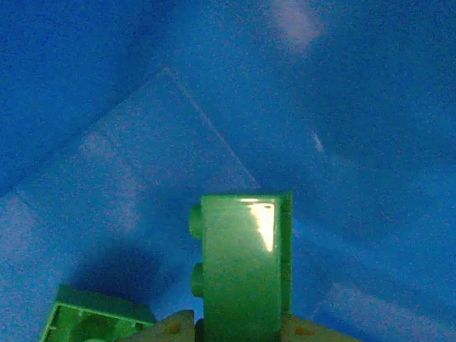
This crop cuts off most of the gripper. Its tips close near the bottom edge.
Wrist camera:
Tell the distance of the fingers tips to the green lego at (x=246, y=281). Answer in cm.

2.4 centimeters

